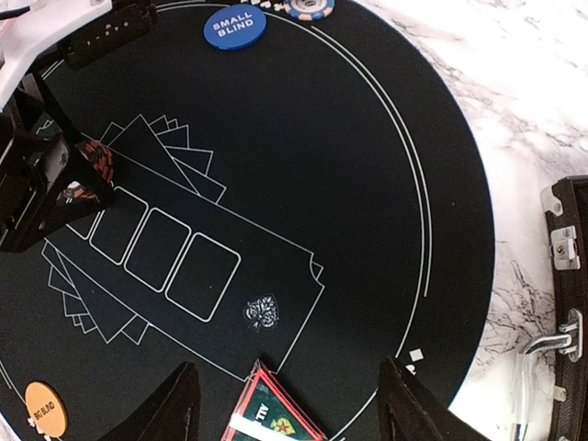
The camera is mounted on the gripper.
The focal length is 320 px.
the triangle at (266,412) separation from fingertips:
9.2 centimetres.
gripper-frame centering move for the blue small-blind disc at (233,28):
4.0 centimetres left, 12.6 centimetres up.
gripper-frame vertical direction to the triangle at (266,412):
Down.
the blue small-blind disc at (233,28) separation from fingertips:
23.1 centimetres.
